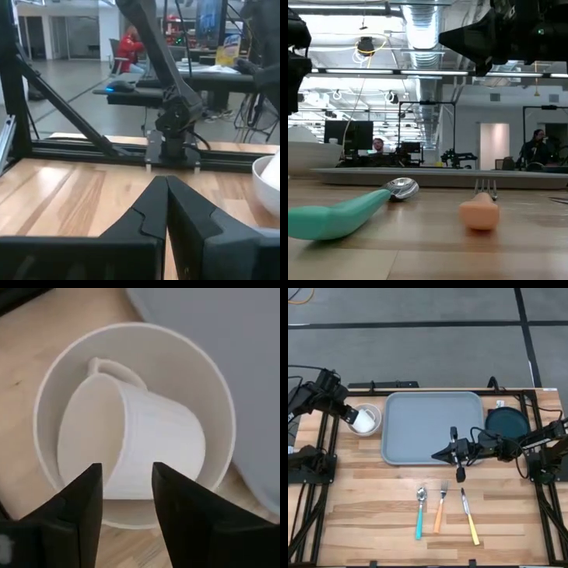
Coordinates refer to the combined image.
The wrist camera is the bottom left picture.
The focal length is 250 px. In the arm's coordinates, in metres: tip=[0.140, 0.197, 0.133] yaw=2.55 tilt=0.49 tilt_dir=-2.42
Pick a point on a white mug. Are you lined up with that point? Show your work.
White mug: at (133, 447)
Where the gripper would land: (115, 471)
Error right in the picture: about 0.012 m
Error up in the picture: about 0.014 m
Picture right, in the arm's axes = (cos(yaw), sin(yaw)) = (cos(2.55), sin(2.55)) = (-0.830, 0.558)
Picture up, in the arm's axes = (-sin(yaw), cos(yaw)) = (-0.558, -0.830)
Move = error right * picture right + error up * picture up = 0.012 * (-0.830, 0.558) + 0.014 * (-0.558, -0.830) = (-0.018, -0.005) m
New position = tip + move = (0.140, 0.197) + (-0.018, -0.005) = (0.122, 0.192) m
Length of the move = sqrt((-0.018)^2 + (-0.005)^2) = 0.019 m
Lined up (within 0.02 m)? 0.019 < 0.02, so yes
